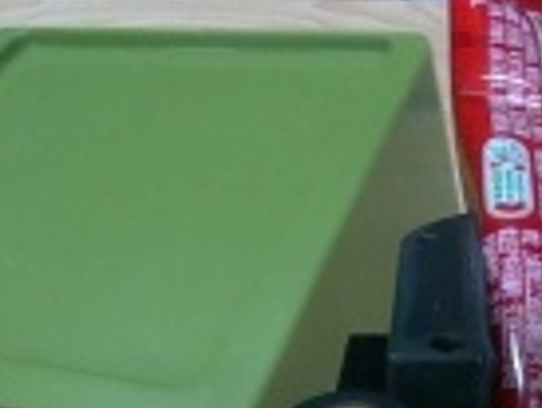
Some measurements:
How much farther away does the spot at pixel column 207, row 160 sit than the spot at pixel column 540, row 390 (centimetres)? 11.8
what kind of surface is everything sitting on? it looks like a pale, wood-grained surface.
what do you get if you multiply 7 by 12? 7 times 12 is 84.
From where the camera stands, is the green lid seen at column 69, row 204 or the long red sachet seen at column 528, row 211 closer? long red sachet
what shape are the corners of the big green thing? slightly rounded
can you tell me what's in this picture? a flat green object like a lid or tray takes up most of the view, with a shiny red printed packet on the right and a dark gripper part at the bottom right.
